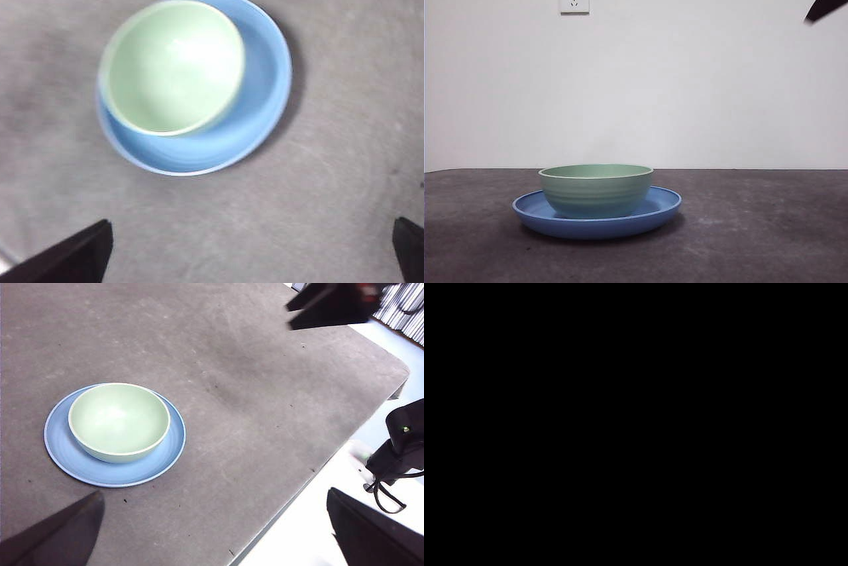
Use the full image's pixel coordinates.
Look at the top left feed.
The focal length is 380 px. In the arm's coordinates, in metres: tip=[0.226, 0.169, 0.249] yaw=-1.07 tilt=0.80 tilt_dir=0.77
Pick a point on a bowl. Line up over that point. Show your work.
Bowl: pixel (174, 68)
Going straight down, the gripper lands at: (321, 273)
Offset right in the image ≈ -0.137 m
Offset up in the image ≈ 0.202 m
Image right, in the arm's axes = (cos(yaw), sin(yaw)) = (cos(-1.07), sin(-1.07)) = (0.480, -0.877)
Image up, in the arm's axes = (-sin(yaw), cos(yaw)) = (0.877, 0.480)
Move = offset right × image right + offset up × image up = -0.137 × (0.480, -0.877) + 0.202 × (0.877, 0.480) = (0.111, 0.217) m
Goal = tip + move = (0.226, 0.169) + (0.111, 0.217) = (0.337, 0.386) m
Length of the move = √(0.111² + 0.217²) = 0.244 m
Lined up already (within 0.02 m)? 0.244 ≥ 0.02, so no
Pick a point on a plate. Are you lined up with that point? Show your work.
Plate: pixel (258, 97)
Going straight down, the gripper lands at: (321, 273)
Offset right in the image ≈ -0.048 m
Offset up in the image ≈ 0.162 m
Image right, in the arm's axes = (cos(yaw), sin(yaw)) = (cos(-1.07), sin(-1.07)) = (0.480, -0.877)
Image up, in the arm's axes = (-sin(yaw), cos(yaw)) = (0.877, 0.480)
Move = offset right × image right + offset up × image up = -0.048 × (0.480, -0.877) + 0.162 × (0.877, 0.480) = (0.119, 0.120) m
Goal = tip + move = (0.226, 0.169) + (0.119, 0.120) = (0.345, 0.289) m
Length of the move = √(0.119² + 0.120²) = 0.169 m
Lined up (within 0.02 m)? 0.169 ≥ 0.02, so no
